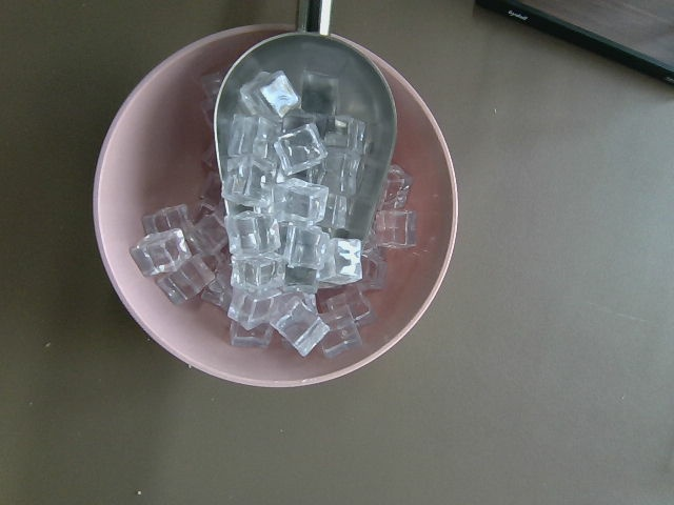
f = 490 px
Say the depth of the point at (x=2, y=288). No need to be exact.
About 336 mm
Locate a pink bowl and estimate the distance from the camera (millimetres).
(x=136, y=159), 281 mm
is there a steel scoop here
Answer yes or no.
Yes
